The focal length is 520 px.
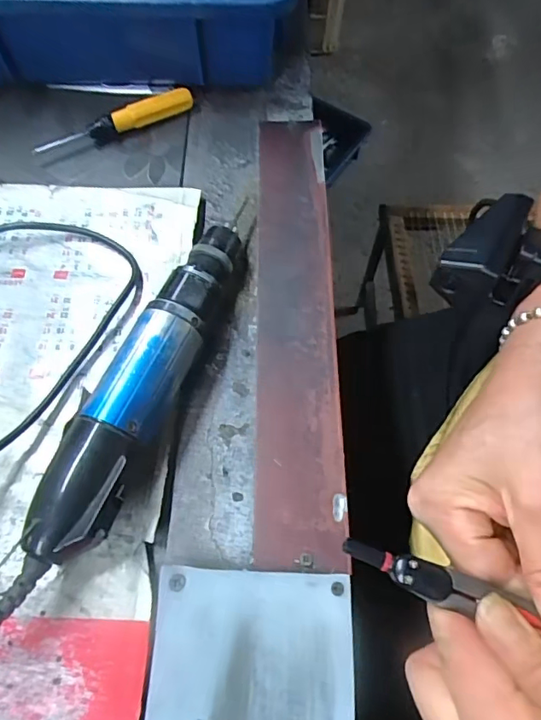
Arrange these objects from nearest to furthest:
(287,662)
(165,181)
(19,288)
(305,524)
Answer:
(287,662) < (305,524) < (19,288) < (165,181)

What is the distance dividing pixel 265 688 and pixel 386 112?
1.424m

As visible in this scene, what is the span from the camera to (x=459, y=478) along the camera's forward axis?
21.2 centimetres

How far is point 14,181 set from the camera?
0.379 m

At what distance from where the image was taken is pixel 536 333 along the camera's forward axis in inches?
9.24

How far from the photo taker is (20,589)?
23.2 cm

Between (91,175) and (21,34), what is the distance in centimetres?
11.9

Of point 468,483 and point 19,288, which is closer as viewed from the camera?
point 468,483

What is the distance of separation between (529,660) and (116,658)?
0.180 meters

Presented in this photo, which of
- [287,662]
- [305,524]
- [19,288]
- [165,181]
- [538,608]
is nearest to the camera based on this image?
[538,608]

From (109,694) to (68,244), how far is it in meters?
0.269

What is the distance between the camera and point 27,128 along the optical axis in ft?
1.314

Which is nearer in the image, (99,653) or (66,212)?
(99,653)

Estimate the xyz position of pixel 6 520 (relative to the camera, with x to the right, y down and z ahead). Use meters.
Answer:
(-0.141, 0.086, 0.276)

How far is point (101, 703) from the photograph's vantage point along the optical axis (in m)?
0.238

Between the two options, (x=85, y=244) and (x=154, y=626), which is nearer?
(x=154, y=626)

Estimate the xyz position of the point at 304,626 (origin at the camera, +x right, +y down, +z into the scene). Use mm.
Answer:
(16, 128, 247)

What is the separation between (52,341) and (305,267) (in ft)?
0.554

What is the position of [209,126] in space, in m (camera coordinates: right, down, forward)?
(-0.048, -0.184, 0.407)

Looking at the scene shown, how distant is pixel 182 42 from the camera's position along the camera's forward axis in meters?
0.390

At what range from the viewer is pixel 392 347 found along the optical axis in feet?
1.514

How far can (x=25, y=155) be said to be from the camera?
1.275ft

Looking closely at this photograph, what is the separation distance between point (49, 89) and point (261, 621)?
42.2 centimetres
